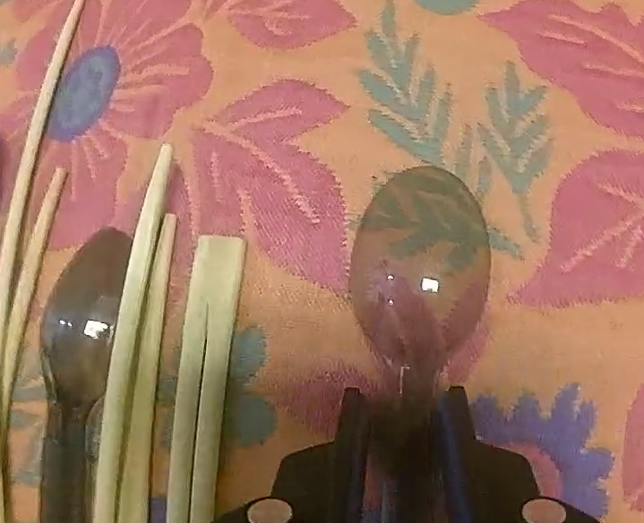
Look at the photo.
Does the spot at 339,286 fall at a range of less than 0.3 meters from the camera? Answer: Yes
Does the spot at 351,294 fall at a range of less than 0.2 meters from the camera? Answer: Yes
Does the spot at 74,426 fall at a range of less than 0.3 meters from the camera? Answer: Yes
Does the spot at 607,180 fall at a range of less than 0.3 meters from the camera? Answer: Yes
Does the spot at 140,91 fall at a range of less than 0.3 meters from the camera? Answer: Yes
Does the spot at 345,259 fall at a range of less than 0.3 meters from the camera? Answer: Yes
